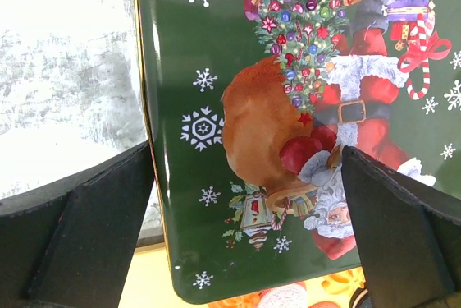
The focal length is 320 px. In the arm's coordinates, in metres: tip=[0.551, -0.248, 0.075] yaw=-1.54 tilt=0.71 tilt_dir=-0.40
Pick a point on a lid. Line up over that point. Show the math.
Lid: pixel (328, 37)
Spot straight below the gripper: (248, 150)
Gap right in the image ≈ 0.033 m
Gap up in the image ≈ 0.052 m
Image right, in the arm's axes = (cos(yaw), sin(yaw)) = (cos(-1.54), sin(-1.54)) = (0.031, -1.000)
Image up, in the arm's axes = (-sin(yaw), cos(yaw)) = (1.000, 0.031)
Move = gap right * image right + gap up * image up = 0.033 * (0.031, -1.000) + 0.052 * (1.000, 0.031) = (0.053, -0.031) m
Target = tip + move = (0.551, -0.248) + (0.053, -0.031) = (0.604, -0.279) m
Length of the move = sqrt(0.053^2 + (-0.031)^2) = 0.061 m
Lined up already (within 0.02 m)? 0.061 >= 0.02, so no
